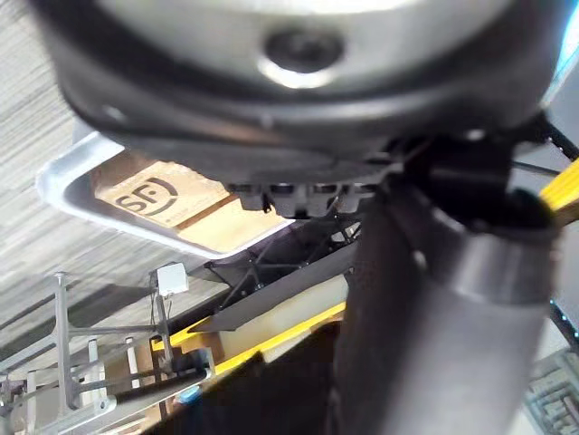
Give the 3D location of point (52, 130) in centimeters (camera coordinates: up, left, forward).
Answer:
(32.6, 79.8, 85.4)

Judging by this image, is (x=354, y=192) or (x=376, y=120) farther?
(x=354, y=192)

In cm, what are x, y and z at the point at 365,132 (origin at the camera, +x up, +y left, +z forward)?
(1.9, -1.2, 5.1)

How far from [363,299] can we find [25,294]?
173.9 cm

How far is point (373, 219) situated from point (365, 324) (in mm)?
25

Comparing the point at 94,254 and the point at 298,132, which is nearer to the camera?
the point at 298,132

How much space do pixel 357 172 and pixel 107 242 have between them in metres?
1.345

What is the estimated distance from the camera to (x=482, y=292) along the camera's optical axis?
0.147 feet

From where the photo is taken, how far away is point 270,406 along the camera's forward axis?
0.286ft

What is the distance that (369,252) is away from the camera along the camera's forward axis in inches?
2.51

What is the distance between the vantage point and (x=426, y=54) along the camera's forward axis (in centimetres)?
4.5

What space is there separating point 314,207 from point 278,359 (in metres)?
0.060

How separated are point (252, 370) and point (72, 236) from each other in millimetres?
1307

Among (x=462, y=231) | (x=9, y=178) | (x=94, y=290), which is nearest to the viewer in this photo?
(x=462, y=231)

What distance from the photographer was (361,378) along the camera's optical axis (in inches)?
2.58

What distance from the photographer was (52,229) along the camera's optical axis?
3.324 ft

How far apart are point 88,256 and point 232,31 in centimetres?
144.1

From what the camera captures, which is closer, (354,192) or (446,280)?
(446,280)

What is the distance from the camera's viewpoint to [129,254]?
121.9 centimetres

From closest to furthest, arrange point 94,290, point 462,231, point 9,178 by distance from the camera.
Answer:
point 462,231 < point 9,178 < point 94,290

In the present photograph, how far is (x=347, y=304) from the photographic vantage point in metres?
0.075

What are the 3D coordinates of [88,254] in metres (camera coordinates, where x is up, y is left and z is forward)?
(-0.094, 0.910, 1.147)

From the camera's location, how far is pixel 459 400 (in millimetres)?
50
